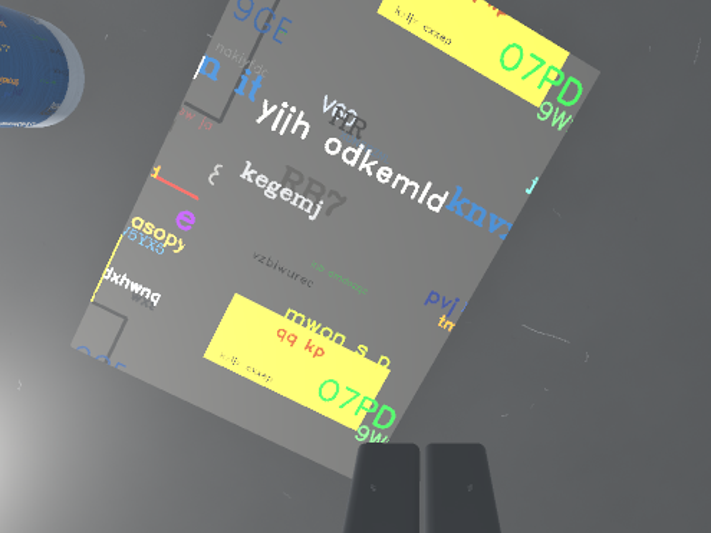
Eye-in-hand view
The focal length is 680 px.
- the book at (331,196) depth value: 12 inches.
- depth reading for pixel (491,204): 12 inches.
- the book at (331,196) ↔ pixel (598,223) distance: 5 inches.
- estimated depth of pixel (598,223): 12 inches.
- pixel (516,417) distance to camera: 13 inches.
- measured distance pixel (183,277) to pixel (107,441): 4 inches.
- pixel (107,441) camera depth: 14 inches.
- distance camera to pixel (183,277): 12 inches.
